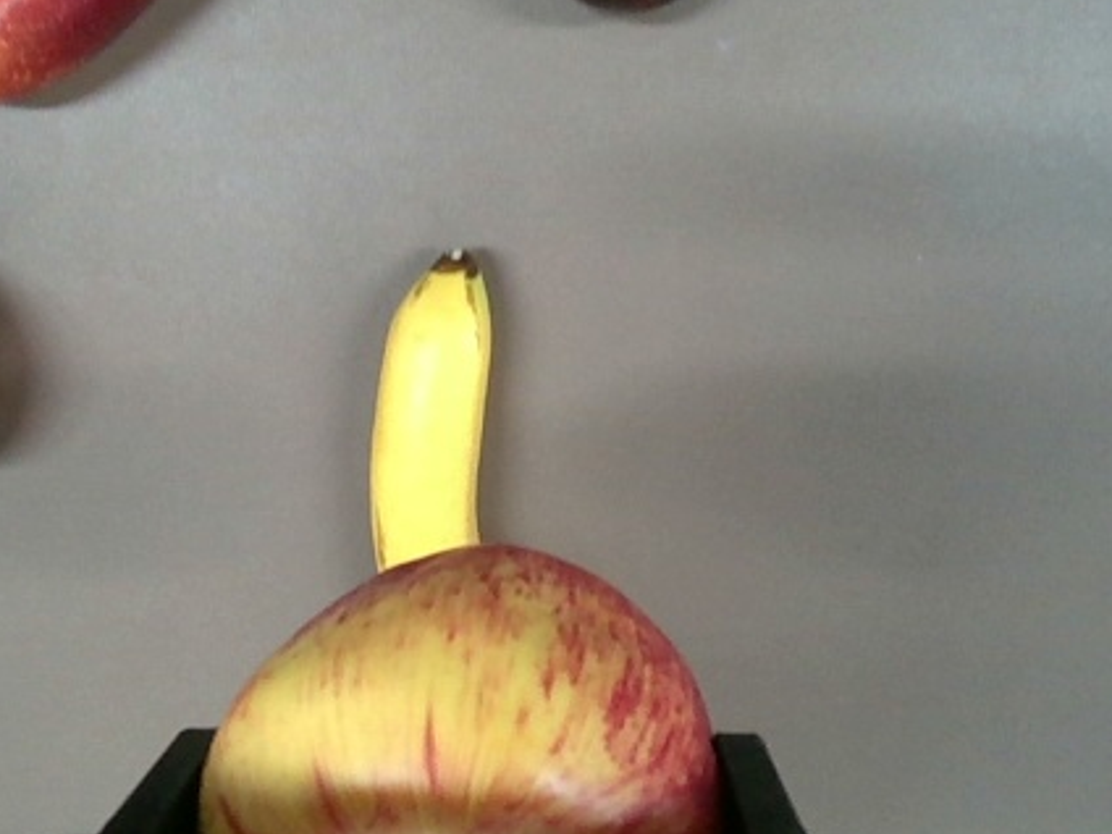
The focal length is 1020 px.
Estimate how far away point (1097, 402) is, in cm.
36.8
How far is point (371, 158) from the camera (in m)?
0.351
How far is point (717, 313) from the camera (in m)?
0.362
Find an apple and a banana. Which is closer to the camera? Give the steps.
Apple: pixel (457, 798), depth ≈ 11.5 cm
Banana: pixel (434, 373), depth ≈ 33.3 cm
Comparison: 11.5 < 33.3
Closer to the camera: apple
